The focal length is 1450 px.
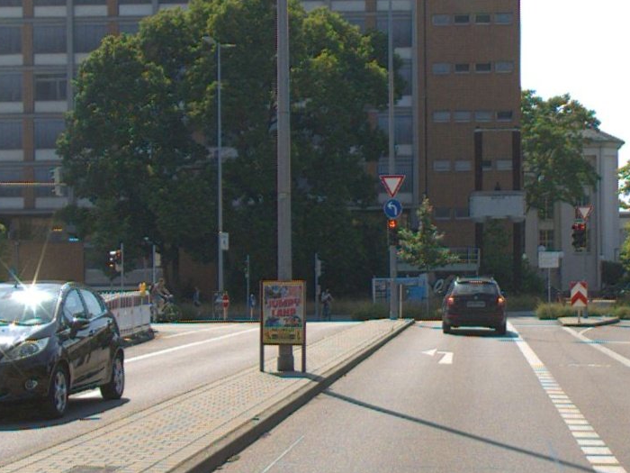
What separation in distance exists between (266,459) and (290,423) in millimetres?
2841

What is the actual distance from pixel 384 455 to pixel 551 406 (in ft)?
18.5

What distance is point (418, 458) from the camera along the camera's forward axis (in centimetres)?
1229

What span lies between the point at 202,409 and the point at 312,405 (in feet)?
7.95

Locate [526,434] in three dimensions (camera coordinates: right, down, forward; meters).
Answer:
(2.09, 1.86, 14.24)

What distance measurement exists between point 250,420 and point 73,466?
12.0ft

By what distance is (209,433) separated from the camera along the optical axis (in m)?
12.8

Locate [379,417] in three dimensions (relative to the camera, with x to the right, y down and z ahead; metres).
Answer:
(0.70, 1.89, 15.88)

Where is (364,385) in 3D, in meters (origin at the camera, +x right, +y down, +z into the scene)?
(0.69, 1.99, 20.46)

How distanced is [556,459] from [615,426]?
2991 millimetres

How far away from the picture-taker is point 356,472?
11318mm

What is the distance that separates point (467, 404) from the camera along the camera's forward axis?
17.5 meters

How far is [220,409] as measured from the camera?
49.5 ft

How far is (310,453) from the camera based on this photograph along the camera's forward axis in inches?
496

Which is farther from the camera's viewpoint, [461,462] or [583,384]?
[583,384]

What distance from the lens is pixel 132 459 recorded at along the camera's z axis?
36.1 ft

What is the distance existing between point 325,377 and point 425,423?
5033 millimetres

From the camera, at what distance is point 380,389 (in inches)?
777

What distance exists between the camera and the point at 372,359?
2631cm
